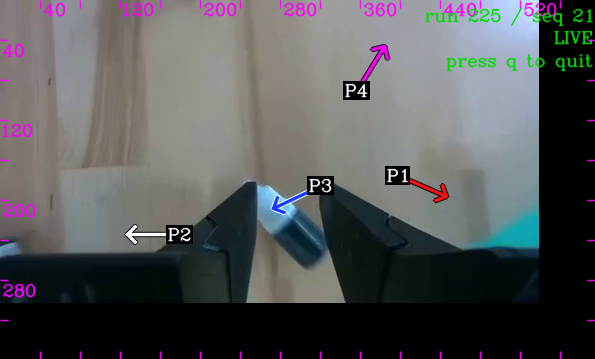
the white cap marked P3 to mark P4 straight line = 0.10 meters
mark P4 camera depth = 0.15 meters
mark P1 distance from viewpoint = 0.14 meters
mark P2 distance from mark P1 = 0.16 meters
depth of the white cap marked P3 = 0.13 meters
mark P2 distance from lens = 0.13 meters
